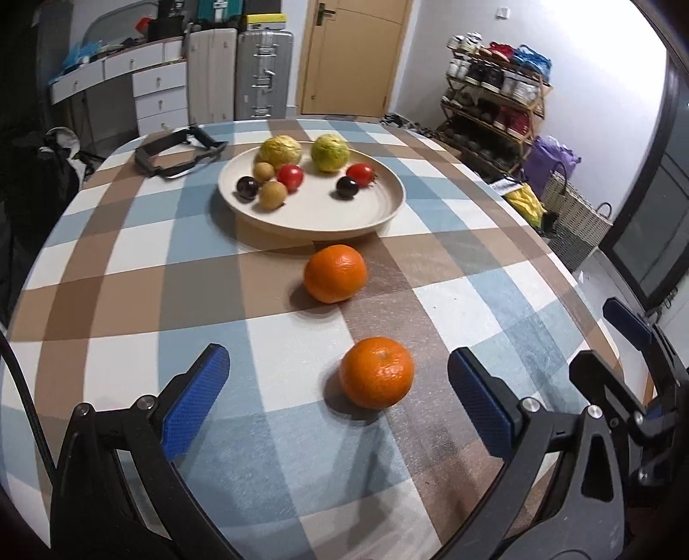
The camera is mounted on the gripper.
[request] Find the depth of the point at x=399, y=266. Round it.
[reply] 0.26 m
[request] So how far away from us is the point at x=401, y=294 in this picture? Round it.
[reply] 0.23 m
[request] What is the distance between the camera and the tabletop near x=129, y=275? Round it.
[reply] 0.19 m
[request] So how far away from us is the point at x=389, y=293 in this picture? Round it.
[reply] 0.23 m
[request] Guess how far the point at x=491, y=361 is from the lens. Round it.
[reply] 0.19 m
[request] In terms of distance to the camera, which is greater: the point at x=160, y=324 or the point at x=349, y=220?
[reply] the point at x=349, y=220
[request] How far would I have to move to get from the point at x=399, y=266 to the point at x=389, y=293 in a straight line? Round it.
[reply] 0.04 m
